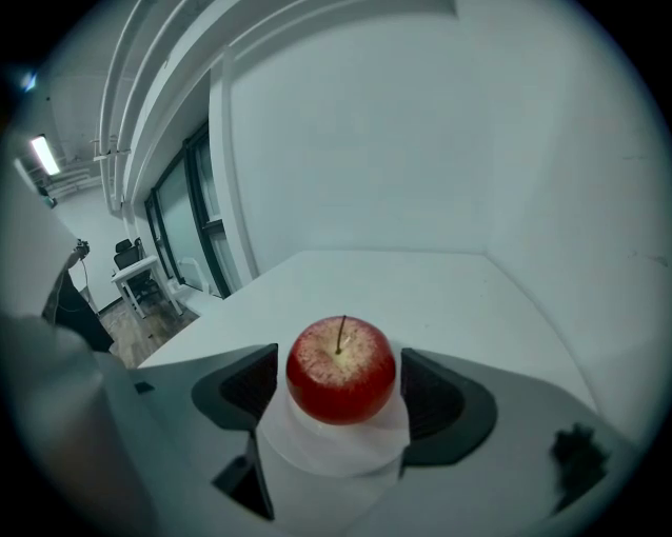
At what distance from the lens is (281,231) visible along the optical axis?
61.4 centimetres

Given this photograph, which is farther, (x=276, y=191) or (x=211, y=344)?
(x=276, y=191)

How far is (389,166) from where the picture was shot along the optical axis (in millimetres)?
395

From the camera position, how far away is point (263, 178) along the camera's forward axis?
544 millimetres

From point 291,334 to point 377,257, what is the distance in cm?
32.5

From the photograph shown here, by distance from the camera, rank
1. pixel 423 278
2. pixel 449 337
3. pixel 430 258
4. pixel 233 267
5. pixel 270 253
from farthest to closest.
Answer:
pixel 233 267 > pixel 270 253 > pixel 430 258 > pixel 423 278 > pixel 449 337

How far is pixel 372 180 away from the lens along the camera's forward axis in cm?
42.8

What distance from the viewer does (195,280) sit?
5.856ft

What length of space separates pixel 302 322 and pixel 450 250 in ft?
1.528

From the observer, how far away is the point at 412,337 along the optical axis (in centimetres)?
20.6

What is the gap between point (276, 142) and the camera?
466 millimetres

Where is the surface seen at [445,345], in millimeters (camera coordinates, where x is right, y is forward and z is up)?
(149, 180, -107)

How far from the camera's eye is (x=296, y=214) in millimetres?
561

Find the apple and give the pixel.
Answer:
[341, 362]

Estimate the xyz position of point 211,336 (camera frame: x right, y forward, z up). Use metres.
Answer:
(-0.239, 0.246, -0.130)

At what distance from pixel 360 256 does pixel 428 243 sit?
21.5 cm

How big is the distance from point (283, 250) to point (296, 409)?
1.932 feet

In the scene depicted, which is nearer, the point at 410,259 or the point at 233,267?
the point at 410,259

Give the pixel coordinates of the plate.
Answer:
(331, 451)
